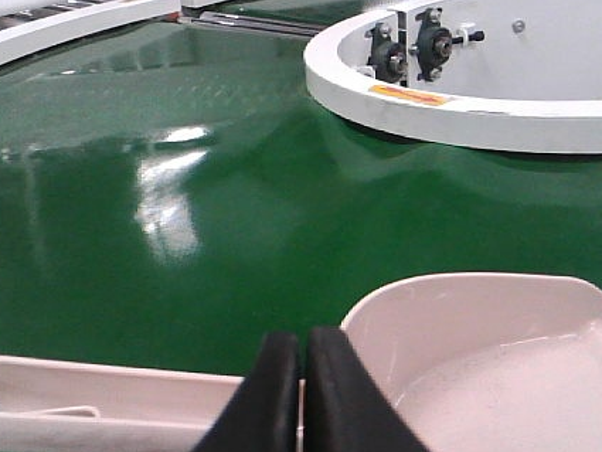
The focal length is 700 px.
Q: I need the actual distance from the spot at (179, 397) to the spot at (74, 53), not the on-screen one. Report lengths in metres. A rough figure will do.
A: 0.98 m
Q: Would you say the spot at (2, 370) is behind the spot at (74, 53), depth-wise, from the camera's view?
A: nope
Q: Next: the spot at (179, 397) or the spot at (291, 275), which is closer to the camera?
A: the spot at (179, 397)
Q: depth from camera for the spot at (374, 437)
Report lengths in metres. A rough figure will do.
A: 0.09 m
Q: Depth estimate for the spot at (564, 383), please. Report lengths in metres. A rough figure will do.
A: 0.33 m
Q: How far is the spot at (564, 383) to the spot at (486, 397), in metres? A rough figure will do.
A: 0.04 m
